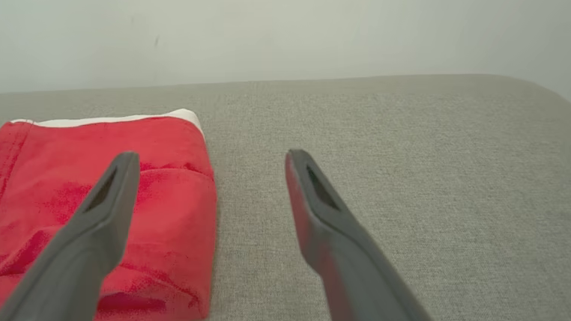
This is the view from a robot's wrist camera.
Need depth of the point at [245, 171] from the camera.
The camera is 29.3 centimeters from the point at [245, 171].
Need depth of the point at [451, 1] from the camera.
The camera is 57.8 centimeters from the point at [451, 1].
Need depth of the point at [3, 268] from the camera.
The camera is 16.6 centimeters from the point at [3, 268].
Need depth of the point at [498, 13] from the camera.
The camera is 59.4 centimeters from the point at [498, 13].
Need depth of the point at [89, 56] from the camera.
The camera is 58.0 centimeters from the point at [89, 56].
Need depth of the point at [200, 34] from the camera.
The camera is 57.4 centimeters from the point at [200, 34].
